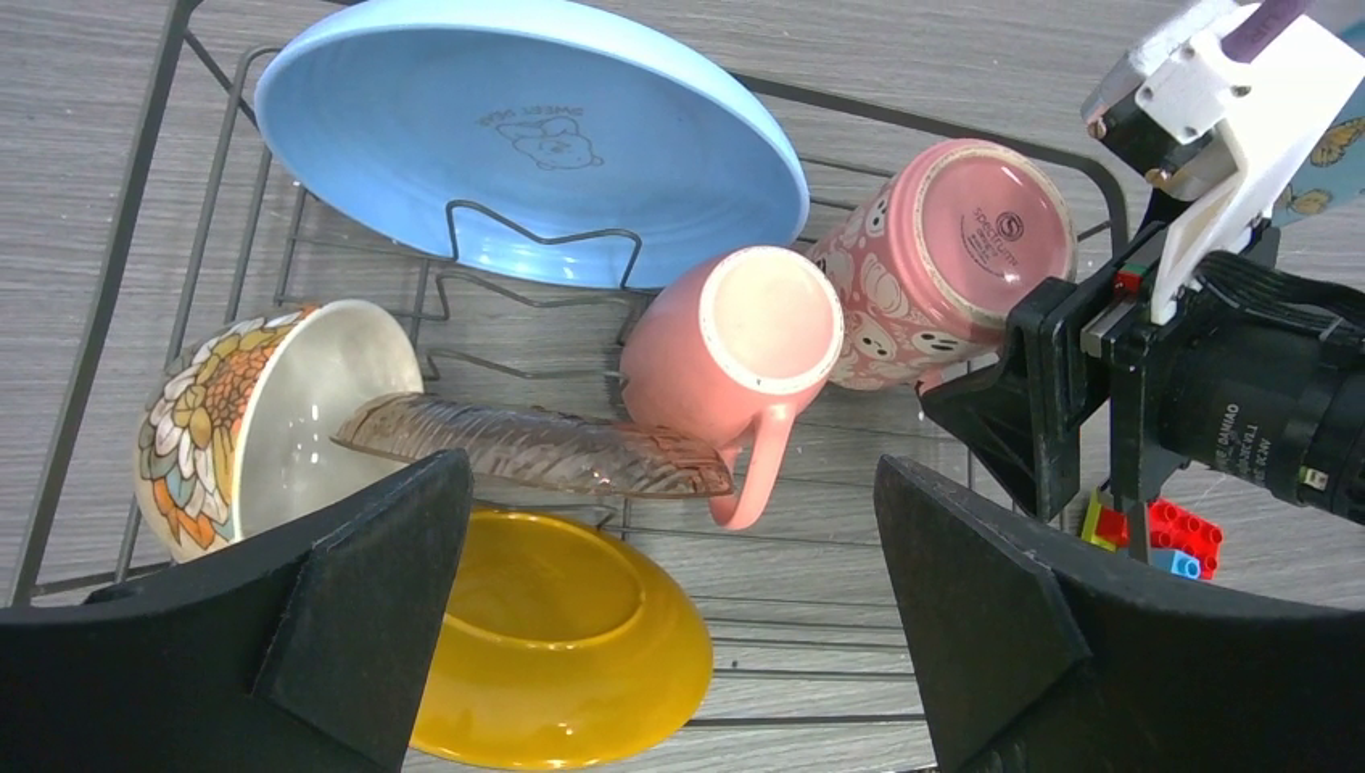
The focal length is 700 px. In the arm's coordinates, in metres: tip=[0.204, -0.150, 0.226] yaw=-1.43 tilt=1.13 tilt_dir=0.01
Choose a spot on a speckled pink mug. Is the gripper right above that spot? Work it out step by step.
Speckled pink mug: at (940, 253)
Spot straight below the gripper: (612, 500)
Offset right in the picture: about 0.127 m
Offset up in the picture: about 0.097 m
Picture right, in the arm's axes = (cos(yaw), sin(yaw)) = (cos(-1.43), sin(-1.43)) = (0.140, -0.990)
Picture up, in the arm's axes = (-sin(yaw), cos(yaw)) = (0.990, 0.140)
Move = offset right * picture right + offset up * picture up = 0.127 * (0.140, -0.990) + 0.097 * (0.990, 0.140) = (0.114, -0.112) m
Target = tip + move = (0.204, -0.150) + (0.114, -0.112) = (0.318, -0.262) m
Distance to move = sqrt(0.114^2 + (-0.112)^2) = 0.160 m
Lined up (within 0.02 m)? 0.160 >= 0.02, so no
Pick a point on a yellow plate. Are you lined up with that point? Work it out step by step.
Yellow plate: at (570, 664)
Spot straight below the gripper: (612, 500)
Offset right in the picture: about -0.008 m
Offset up in the picture: about -0.050 m
Picture right, in the arm's axes = (cos(yaw), sin(yaw)) = (cos(-1.43), sin(-1.43)) = (0.140, -0.990)
Picture up, in the arm's axes = (-sin(yaw), cos(yaw)) = (0.990, 0.140)
Move = offset right * picture right + offset up * picture up = -0.008 * (0.140, -0.990) + (-0.050) * (0.990, 0.140) = (-0.051, 0.001) m
Target = tip + move = (0.204, -0.150) + (-0.051, 0.001) = (0.153, -0.149) m
Distance to move = sqrt((-0.051)^2 + 0.001^2) = 0.051 m
Lined up (within 0.02 m)? 0.051 >= 0.02, so no
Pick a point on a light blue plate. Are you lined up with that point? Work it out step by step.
Light blue plate: at (523, 105)
Spot straight below the gripper: (612, 500)
Offset right in the picture: about -0.034 m
Offset up in the picture: about 0.141 m
Picture right, in the arm's axes = (cos(yaw), sin(yaw)) = (cos(-1.43), sin(-1.43)) = (0.140, -0.990)
Picture up, in the arm's axes = (-sin(yaw), cos(yaw)) = (0.990, 0.140)
Move = offset right * picture right + offset up * picture up = -0.034 * (0.140, -0.990) + 0.141 * (0.990, 0.140) = (0.135, 0.053) m
Target = tip + move = (0.204, -0.150) + (0.135, 0.053) = (0.339, -0.097) m
Distance to move = sqrt(0.135^2 + 0.053^2) = 0.145 m
Lined up (within 0.02 m)? 0.145 >= 0.02, so no
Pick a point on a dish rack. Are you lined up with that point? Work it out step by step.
Dish rack: at (799, 640)
Spot straight below the gripper: (612, 500)
Offset right in the picture: about 0.125 m
Offset up in the picture: about -0.059 m
Picture right, in the arm's axes = (cos(yaw), sin(yaw)) = (cos(-1.43), sin(-1.43)) = (0.140, -0.990)
Picture up, in the arm's axes = (-sin(yaw), cos(yaw)) = (0.990, 0.140)
Move = offset right * picture right + offset up * picture up = 0.125 * (0.140, -0.990) + (-0.059) * (0.990, 0.140) = (-0.041, -0.132) m
Target = tip + move = (0.204, -0.150) + (-0.041, -0.132) = (0.163, -0.282) m
Distance to move = sqrt((-0.041)^2 + (-0.132)^2) = 0.138 m
Lined up (within 0.02 m)? 0.138 >= 0.02, so no
